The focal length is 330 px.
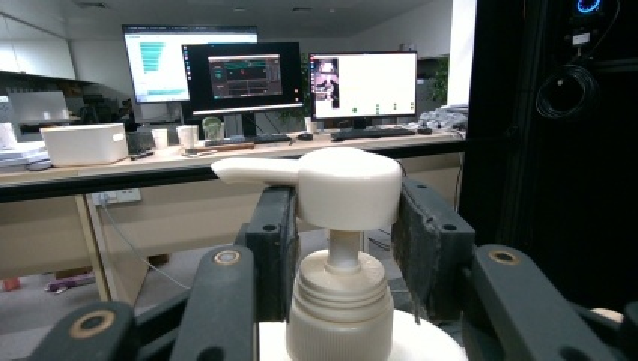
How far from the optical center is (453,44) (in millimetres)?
2448

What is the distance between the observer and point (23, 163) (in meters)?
1.238

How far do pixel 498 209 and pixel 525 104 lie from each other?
428 mm

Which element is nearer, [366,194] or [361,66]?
[366,194]

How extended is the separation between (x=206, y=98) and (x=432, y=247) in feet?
5.720

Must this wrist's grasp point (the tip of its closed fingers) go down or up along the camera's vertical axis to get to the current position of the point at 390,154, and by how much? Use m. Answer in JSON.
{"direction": "up", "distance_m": 0.097}

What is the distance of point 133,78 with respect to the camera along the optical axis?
3460mm

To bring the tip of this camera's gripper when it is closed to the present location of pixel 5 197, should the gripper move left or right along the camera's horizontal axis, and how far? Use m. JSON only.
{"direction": "left", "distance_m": 0.760}

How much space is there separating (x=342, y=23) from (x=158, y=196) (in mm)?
5110

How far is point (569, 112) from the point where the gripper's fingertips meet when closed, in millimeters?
1219

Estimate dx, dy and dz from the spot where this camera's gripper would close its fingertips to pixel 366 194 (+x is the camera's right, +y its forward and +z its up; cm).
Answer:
(0.3, -2.5, 0.4)

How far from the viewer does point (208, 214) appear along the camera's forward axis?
4.724ft

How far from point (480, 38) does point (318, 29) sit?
514.7 cm

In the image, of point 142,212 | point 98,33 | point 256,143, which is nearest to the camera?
point 142,212

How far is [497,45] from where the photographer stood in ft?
3.708

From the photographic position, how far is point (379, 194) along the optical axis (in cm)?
9.0

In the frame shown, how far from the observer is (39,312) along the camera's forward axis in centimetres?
158.0

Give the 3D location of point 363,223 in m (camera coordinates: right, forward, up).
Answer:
(0.012, 0.090, -0.012)

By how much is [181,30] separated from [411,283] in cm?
398.3

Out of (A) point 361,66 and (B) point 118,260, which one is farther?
(A) point 361,66

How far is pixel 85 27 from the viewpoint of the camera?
16.686 ft

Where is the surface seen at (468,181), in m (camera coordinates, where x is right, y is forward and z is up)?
(0.595, 1.298, -0.001)

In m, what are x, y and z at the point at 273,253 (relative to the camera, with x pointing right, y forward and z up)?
(-0.011, 0.075, -0.017)

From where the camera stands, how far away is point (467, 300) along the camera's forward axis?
7.3 cm

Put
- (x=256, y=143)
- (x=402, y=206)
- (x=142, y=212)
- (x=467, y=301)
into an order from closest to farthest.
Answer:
(x=467, y=301), (x=402, y=206), (x=142, y=212), (x=256, y=143)

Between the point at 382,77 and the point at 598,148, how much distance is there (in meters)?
0.999

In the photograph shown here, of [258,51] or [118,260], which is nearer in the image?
[118,260]
